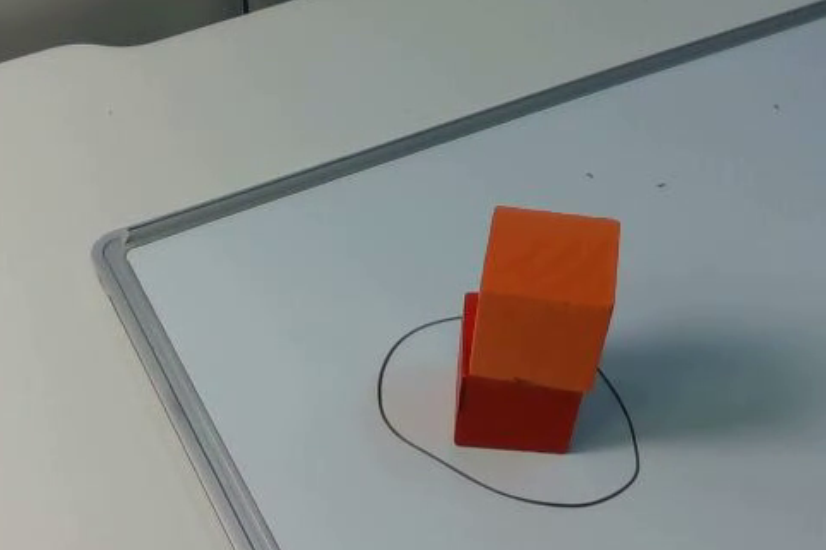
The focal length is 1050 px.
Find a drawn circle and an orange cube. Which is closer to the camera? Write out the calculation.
Drawn circle: pixel (408, 444), depth ≈ 47.6 cm
Orange cube: pixel (549, 264), depth ≈ 40.2 cm
Comparison: 40.2 < 47.6
Closer: orange cube
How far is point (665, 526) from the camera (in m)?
0.438
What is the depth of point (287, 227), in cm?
58.5
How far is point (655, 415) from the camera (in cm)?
47.7
